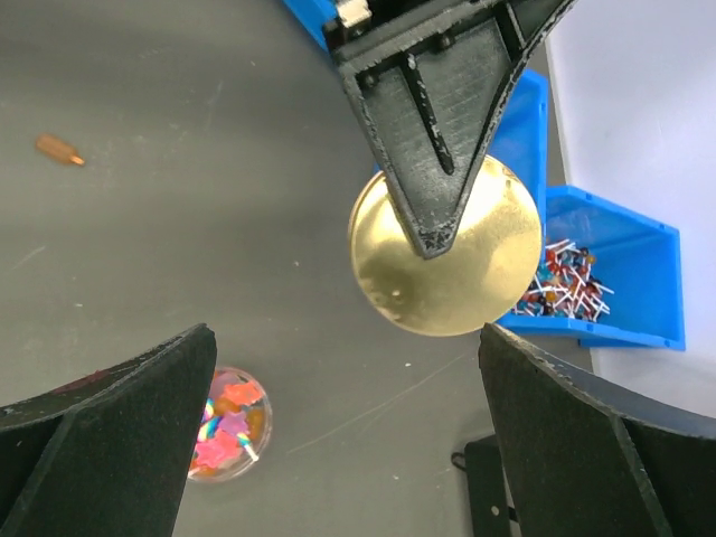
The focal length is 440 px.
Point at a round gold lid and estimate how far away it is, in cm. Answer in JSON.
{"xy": [445, 295], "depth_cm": 19.5}
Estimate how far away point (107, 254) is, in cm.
35.6
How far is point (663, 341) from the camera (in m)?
0.495
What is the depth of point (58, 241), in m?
0.342
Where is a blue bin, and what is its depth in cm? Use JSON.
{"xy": [638, 248], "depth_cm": 56.7}
